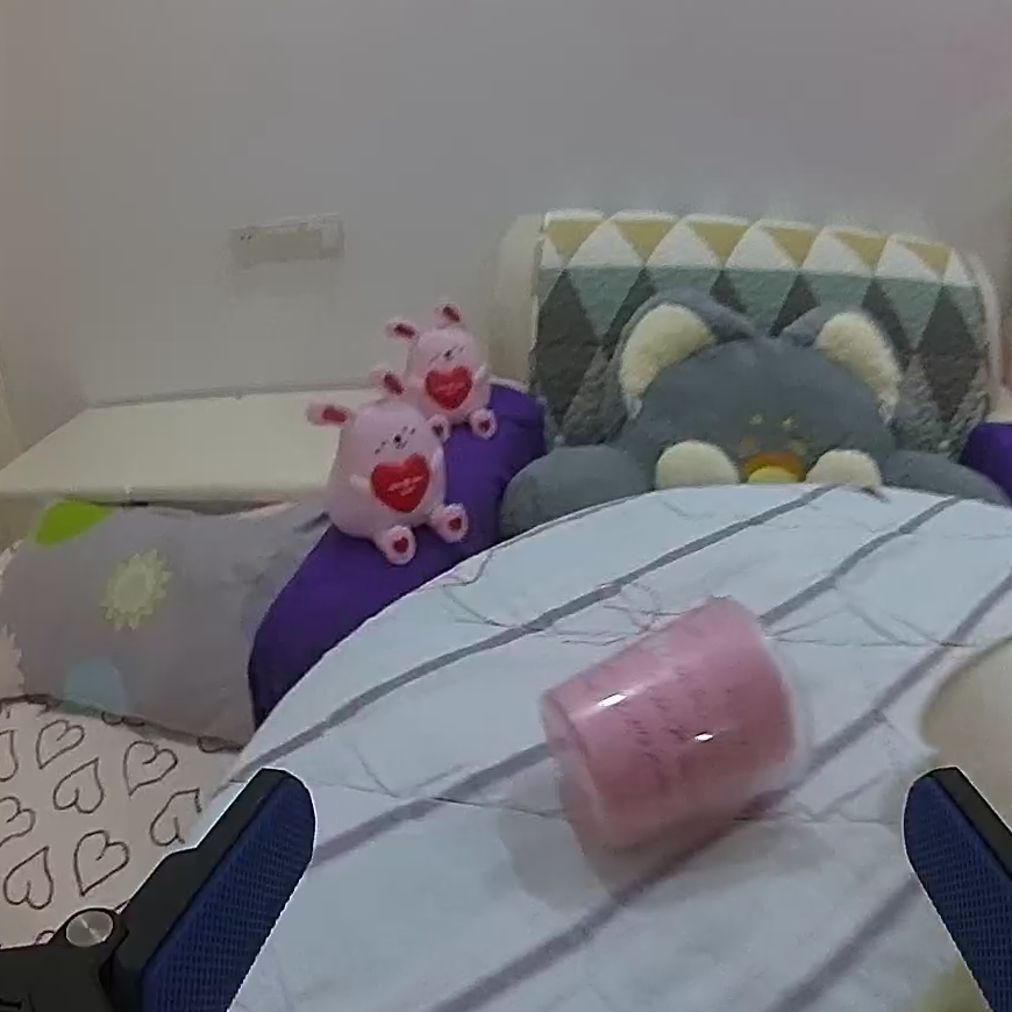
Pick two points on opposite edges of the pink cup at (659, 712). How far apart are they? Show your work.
Real size ≈ 6.1 cm
Edge pixels: (624, 649), (720, 822)
Size in the image = sqrt((720 - 624)^2 + (822 - 649)^2) = 198 px
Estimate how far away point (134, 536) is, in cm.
85.5
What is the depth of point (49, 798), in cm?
66.5
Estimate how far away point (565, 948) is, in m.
0.184
